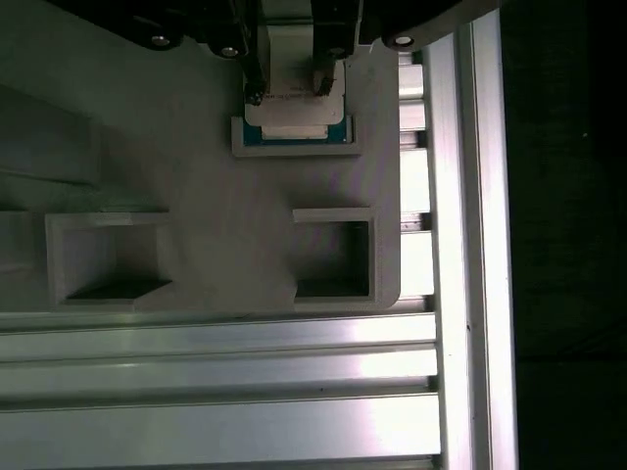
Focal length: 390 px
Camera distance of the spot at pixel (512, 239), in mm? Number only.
1015
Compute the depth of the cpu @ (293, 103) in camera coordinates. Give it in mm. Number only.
165
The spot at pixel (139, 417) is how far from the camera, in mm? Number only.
193
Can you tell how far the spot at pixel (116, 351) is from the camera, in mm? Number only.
193
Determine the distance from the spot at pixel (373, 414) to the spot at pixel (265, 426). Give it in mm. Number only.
54
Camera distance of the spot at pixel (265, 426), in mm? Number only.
192
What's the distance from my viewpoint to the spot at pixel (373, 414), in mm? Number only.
191
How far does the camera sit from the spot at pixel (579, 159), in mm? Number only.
1006
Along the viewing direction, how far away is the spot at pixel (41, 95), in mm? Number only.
184
